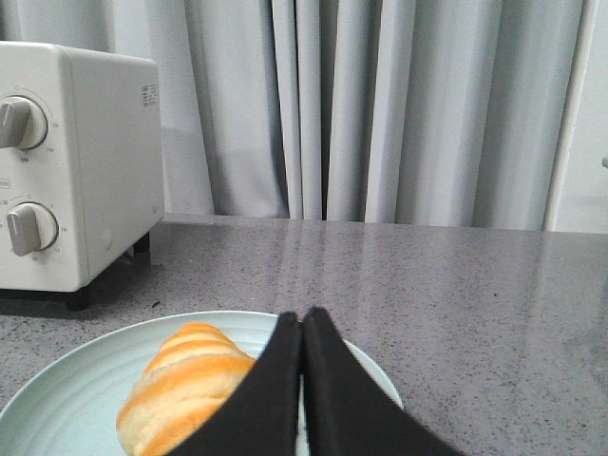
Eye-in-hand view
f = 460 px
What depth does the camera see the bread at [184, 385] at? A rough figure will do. Estimated at 23 cm.
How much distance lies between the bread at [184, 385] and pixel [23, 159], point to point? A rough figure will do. It comes to 21 cm.
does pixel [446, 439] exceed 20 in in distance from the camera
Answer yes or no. no
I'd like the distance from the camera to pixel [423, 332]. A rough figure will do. I'd say 37 cm.
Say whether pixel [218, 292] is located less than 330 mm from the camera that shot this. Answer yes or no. no
